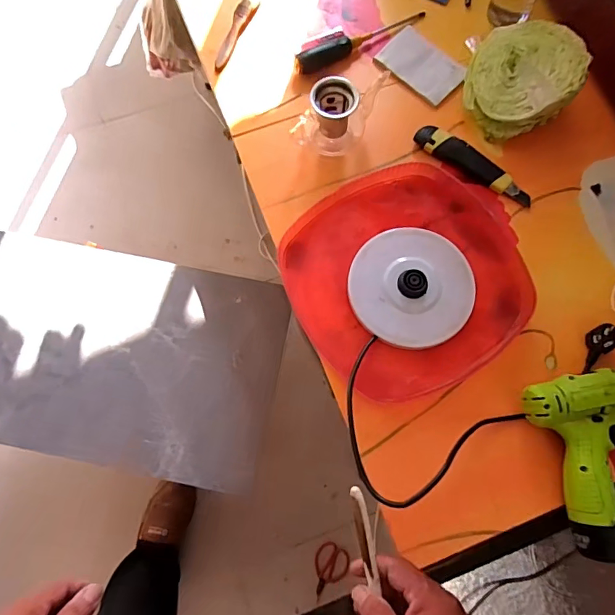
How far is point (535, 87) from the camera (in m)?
0.59
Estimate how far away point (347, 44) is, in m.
0.65
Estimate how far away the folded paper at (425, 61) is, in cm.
66.3
